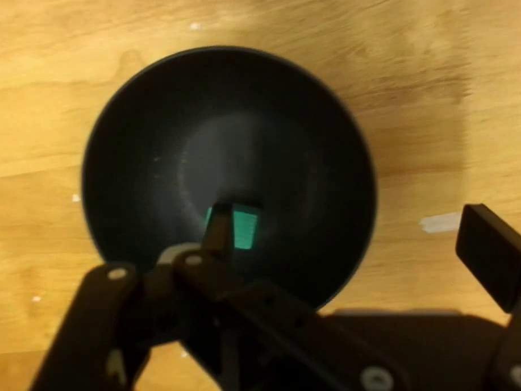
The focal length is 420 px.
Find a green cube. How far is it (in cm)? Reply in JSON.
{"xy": [245, 230], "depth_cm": 28.1}
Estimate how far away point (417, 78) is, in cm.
26.7
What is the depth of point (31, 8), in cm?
28.6
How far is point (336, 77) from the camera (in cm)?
27.2
